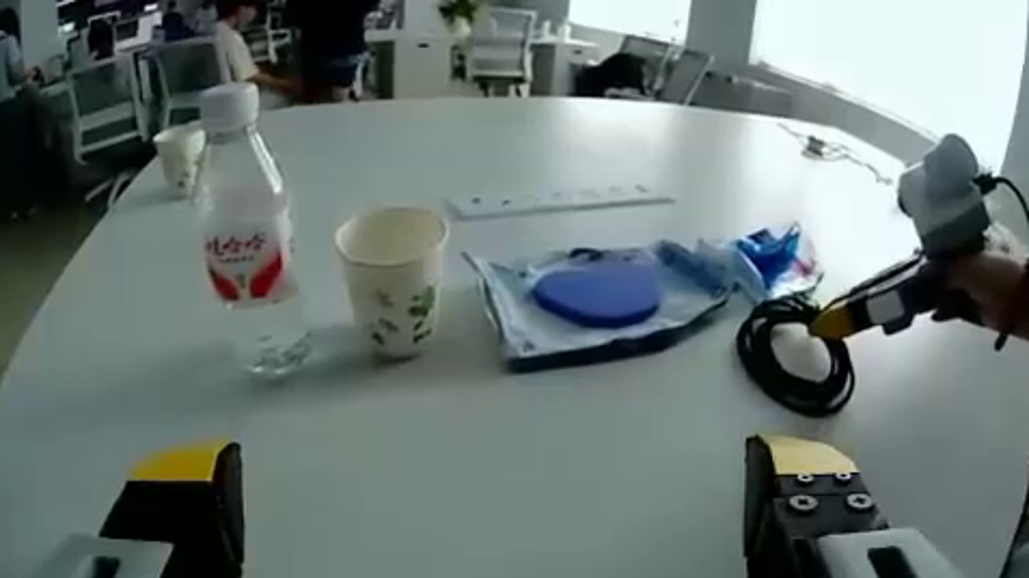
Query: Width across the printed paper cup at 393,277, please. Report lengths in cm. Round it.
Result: 5 centimeters
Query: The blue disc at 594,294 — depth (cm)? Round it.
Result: 34 centimeters
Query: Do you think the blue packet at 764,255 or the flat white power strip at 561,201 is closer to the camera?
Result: the blue packet
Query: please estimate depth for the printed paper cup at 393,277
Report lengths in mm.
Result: 252 millimeters
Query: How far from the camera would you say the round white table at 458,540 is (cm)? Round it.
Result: 19 centimeters
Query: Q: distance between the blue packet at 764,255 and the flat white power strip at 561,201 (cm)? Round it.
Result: 24 centimeters
